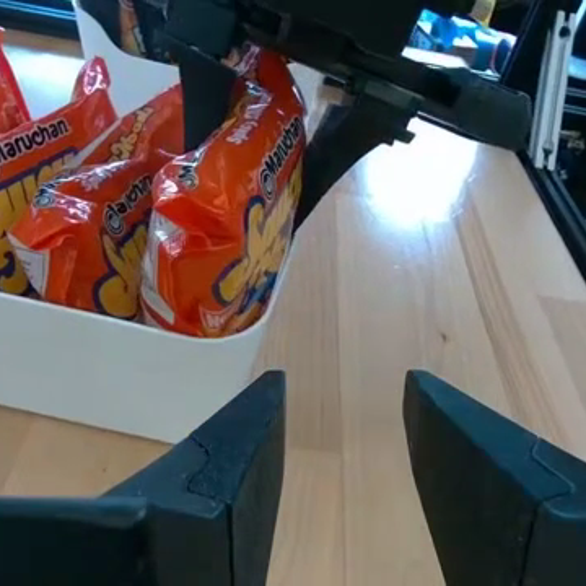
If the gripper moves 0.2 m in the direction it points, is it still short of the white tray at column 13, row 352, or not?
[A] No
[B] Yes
[A] No
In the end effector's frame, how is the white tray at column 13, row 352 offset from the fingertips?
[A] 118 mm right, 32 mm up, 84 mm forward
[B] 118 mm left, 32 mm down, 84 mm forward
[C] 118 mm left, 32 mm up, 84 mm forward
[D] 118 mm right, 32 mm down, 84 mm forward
[B] 118 mm left, 32 mm down, 84 mm forward
